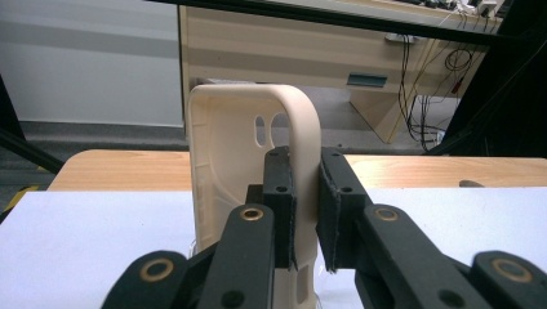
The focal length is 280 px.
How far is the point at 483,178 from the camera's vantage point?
435 millimetres

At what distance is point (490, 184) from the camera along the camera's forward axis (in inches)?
16.75

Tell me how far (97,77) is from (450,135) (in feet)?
5.45

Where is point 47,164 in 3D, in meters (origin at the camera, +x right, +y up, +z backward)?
(-0.872, -0.039, -1.064)

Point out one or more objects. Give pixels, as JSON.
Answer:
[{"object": "cream phone case", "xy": [249, 169]}]

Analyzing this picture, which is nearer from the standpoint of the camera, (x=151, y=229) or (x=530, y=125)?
(x=151, y=229)

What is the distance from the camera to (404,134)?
5.575 ft

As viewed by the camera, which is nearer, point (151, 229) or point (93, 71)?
point (151, 229)

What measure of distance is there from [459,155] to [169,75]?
1430 millimetres

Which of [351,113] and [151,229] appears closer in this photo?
[151,229]

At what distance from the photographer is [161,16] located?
1087 mm

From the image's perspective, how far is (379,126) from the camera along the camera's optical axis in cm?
176.2

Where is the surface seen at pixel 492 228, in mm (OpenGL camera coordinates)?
(250, -86, -319)

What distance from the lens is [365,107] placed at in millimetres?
1907

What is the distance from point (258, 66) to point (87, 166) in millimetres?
1087

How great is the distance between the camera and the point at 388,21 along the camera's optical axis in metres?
0.94

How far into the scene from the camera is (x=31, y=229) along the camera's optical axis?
23.2 centimetres

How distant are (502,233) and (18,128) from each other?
142.2cm
